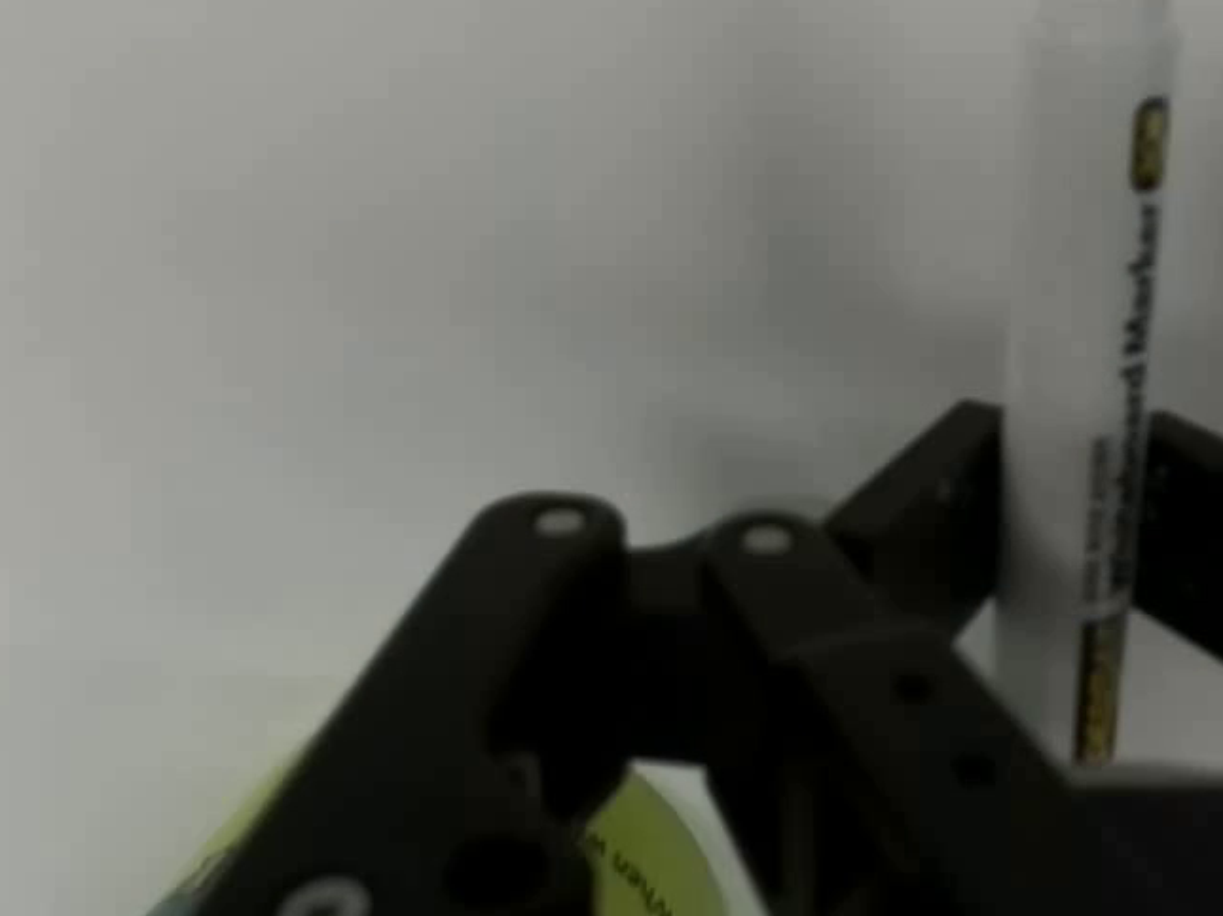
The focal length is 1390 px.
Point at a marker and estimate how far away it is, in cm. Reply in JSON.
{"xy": [1098, 277], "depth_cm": 13.6}
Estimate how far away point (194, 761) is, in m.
0.227
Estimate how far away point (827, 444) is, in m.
0.196
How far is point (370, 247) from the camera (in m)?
0.197
